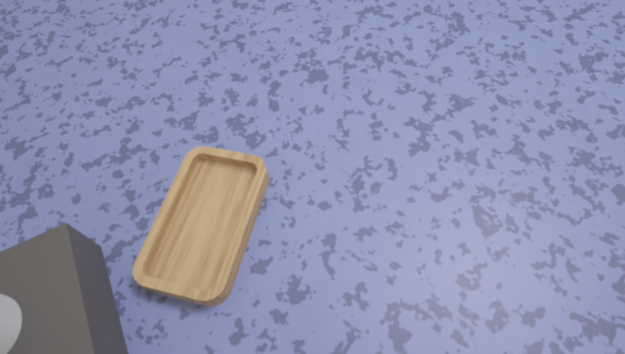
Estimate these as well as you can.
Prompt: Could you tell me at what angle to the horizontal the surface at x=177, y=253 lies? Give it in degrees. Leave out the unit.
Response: 0

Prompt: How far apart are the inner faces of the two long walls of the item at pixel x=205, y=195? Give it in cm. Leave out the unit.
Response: 4.4

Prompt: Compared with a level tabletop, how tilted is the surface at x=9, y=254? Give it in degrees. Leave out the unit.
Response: 0

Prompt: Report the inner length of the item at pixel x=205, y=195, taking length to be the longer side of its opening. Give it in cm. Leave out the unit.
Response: 8.3

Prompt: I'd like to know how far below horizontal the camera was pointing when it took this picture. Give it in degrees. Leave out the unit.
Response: 60

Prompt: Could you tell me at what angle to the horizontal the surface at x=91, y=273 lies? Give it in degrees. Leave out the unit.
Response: 90

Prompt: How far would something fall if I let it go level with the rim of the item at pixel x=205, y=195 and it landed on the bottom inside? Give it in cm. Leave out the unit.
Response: 0.8

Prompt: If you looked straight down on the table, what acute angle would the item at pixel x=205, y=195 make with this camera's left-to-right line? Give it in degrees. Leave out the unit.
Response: 76

